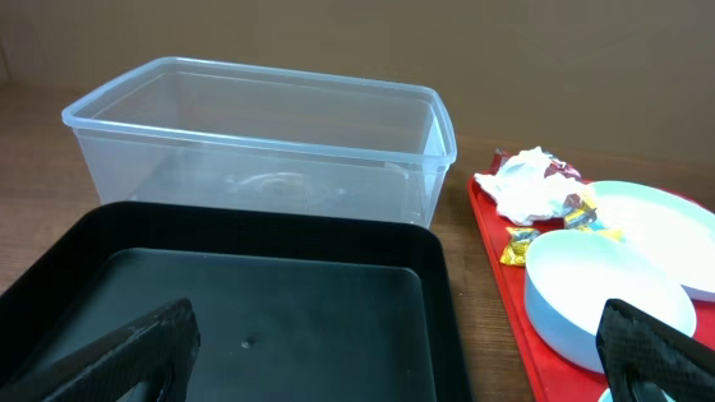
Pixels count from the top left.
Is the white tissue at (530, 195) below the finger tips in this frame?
no

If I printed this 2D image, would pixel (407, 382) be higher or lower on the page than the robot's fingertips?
lower

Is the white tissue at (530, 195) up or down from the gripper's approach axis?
down

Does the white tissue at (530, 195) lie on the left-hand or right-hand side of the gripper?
right

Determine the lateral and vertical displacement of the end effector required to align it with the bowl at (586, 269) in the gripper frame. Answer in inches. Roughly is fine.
right: 6in / down: 6in

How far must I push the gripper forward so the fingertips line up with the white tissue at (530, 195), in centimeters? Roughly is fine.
30cm

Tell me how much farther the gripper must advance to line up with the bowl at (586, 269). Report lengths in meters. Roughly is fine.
0.21m

